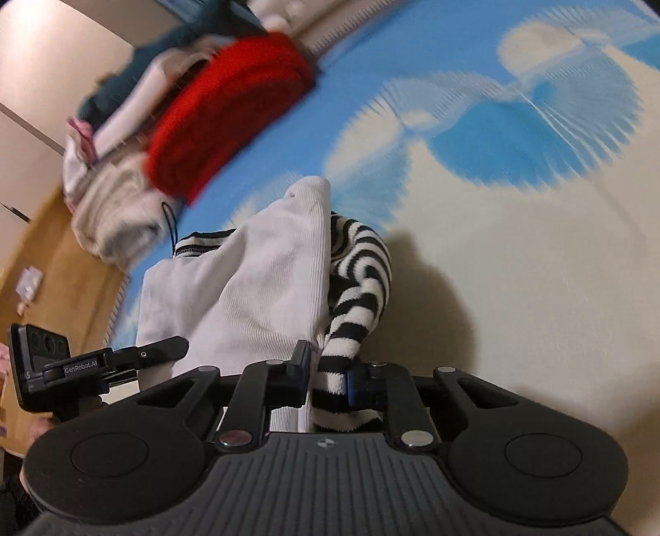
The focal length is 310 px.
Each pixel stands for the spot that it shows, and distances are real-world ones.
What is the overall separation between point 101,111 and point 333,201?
106.0 cm

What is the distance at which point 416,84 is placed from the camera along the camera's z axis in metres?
0.364

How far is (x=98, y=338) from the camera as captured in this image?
102.4cm

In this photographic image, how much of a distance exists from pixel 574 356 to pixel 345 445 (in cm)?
15.1

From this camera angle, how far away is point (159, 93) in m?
0.680

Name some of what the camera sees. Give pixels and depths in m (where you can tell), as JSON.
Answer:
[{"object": "bedsheet", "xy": [516, 206], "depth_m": 0.194}, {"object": "blue-patterned bed", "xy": [516, 231], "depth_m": 0.187}, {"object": "striped sock", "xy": [359, 289]}, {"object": "red folded cloth", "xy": [231, 111], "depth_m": 0.674}]

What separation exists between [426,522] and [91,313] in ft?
4.719

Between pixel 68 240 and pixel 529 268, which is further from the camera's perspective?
pixel 68 240

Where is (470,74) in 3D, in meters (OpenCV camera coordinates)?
(0.176, -0.252, 0.294)

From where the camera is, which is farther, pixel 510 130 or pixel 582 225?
pixel 510 130

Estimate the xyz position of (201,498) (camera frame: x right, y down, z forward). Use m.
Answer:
(-0.021, 0.037, 0.038)

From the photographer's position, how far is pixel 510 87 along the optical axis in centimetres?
24.1

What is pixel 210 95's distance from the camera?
24.34 inches

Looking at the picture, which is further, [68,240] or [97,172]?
[68,240]

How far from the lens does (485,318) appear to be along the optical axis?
179 mm

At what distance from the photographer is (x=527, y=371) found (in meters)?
0.145

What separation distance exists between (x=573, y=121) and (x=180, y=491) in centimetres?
31.9

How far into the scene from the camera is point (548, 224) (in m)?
0.170
